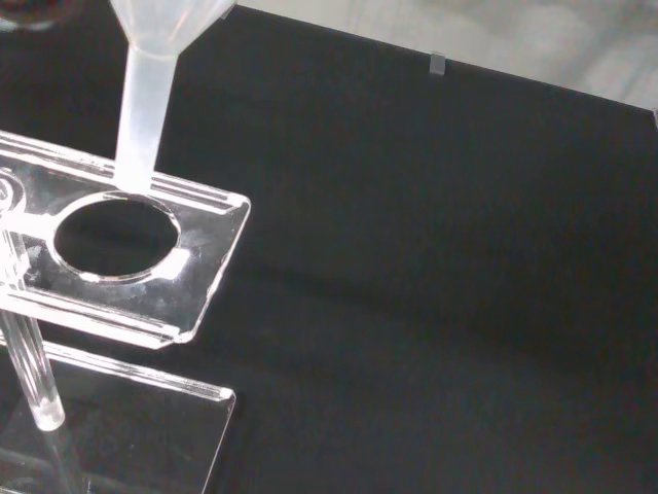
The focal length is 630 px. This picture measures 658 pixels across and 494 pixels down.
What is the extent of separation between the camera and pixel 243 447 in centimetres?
38.6

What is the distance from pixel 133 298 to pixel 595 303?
1.364 feet

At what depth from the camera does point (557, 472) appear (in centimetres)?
41.1

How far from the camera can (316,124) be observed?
2.040 feet

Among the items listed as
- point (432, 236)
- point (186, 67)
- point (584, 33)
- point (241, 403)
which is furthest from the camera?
point (584, 33)

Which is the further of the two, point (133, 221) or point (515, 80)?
point (515, 80)

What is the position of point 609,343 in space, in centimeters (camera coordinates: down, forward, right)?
(7.4, 49.4, 21.6)

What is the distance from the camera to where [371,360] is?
444 millimetres

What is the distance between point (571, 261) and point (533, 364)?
0.13m

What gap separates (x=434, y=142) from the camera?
25.01 inches

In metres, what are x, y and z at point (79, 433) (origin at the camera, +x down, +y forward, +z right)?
(0.109, 0.372, -0.148)

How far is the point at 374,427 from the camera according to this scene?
41.0 centimetres

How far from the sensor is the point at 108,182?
25.5cm

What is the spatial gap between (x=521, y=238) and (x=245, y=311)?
260 millimetres

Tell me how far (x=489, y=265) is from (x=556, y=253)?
6.9cm

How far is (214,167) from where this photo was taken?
55.3 cm

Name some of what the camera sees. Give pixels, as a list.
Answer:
- funnel stem [145,103]

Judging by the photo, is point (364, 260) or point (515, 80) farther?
point (515, 80)
